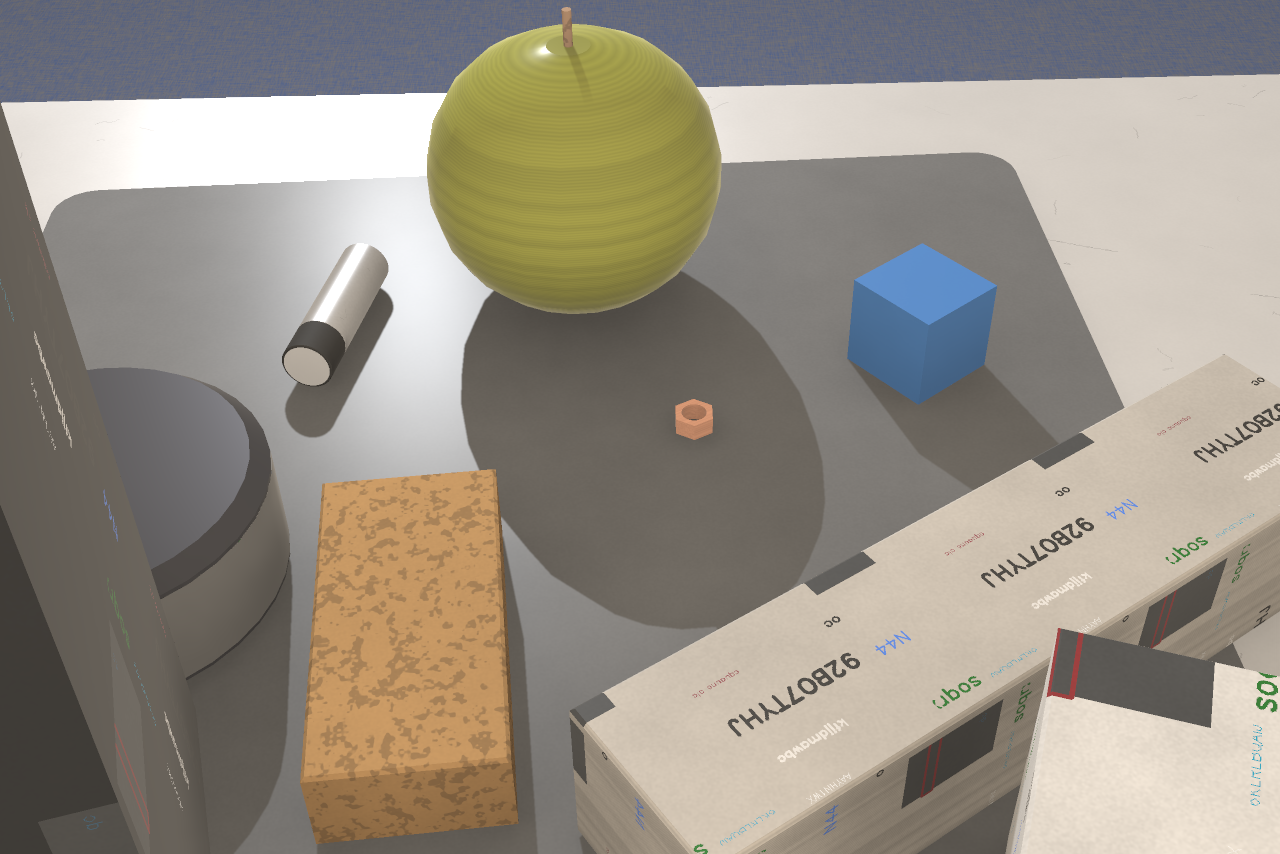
how far apart pixel (253, 605) and the box at (409, 661)
The distance separating pixel (253, 605) and the box at (409, 661) is roughly 4.9cm.
Distance from camera: which is greater, the box at (409, 661) or the battery at (335, 315)?
Between the box at (409, 661) and the battery at (335, 315), the object deeper in the scene is the battery.
How far is the block at (920, 322) from where the picture was taken?
From the viewpoint of this photo, the block at (920, 322) is 39.5cm away.
Who is nearer to the camera, the nut at (694, 412) or pixel (85, 231)?
Between the nut at (694, 412) and pixel (85, 231), the lens is nearest to the nut at (694, 412).
If I'm looking through this camera, how far away is pixel (685, 776)?
From the viewpoint of this photo, pixel (685, 776) is 27.2cm away.
